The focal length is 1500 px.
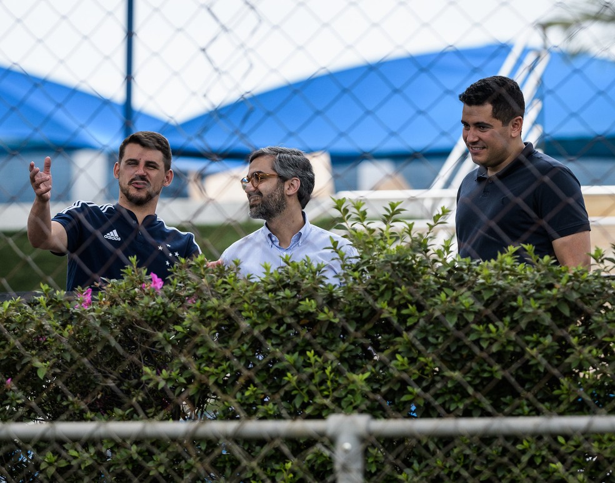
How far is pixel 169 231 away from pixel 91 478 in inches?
88.8

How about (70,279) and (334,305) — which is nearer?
(334,305)

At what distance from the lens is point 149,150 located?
642 centimetres

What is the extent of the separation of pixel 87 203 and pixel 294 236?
97 cm

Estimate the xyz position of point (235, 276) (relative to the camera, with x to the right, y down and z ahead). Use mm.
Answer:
(-223, 107, 4613)

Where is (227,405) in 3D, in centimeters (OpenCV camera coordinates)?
(-23, 48, 436)

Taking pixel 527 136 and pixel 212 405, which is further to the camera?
pixel 527 136

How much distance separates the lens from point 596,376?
414 cm

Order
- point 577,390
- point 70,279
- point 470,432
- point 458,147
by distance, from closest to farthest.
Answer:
point 470,432, point 577,390, point 70,279, point 458,147

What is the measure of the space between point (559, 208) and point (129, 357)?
4.99 ft

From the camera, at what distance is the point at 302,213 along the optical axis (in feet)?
23.2

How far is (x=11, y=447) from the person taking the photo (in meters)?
4.71

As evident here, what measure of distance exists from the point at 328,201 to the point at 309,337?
115 inches

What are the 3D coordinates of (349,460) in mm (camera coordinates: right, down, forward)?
(87, 459, 3139)

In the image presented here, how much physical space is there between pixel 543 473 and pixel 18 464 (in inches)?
66.6

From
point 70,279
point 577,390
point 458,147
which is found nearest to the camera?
point 577,390

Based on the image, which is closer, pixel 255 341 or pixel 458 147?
pixel 255 341

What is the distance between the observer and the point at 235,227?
4.60 metres

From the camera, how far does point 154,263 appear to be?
20.1 feet

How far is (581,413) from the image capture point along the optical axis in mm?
4180

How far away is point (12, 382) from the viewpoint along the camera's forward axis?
15.6 feet

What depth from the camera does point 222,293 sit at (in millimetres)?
4609

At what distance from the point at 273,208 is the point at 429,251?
238 cm
